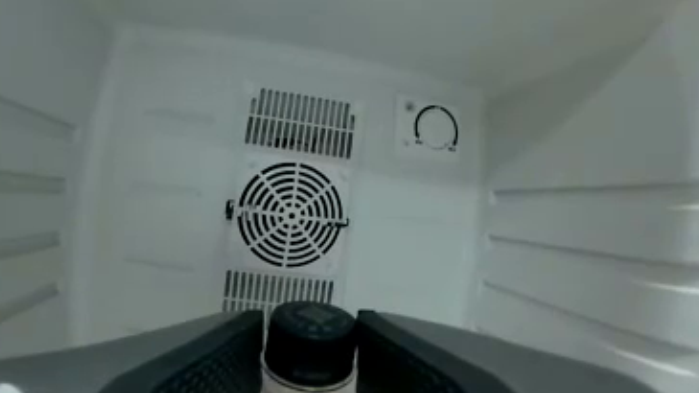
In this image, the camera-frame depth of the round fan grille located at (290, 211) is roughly 22.7 centimetres.
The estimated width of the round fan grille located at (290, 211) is 8.3 centimetres.
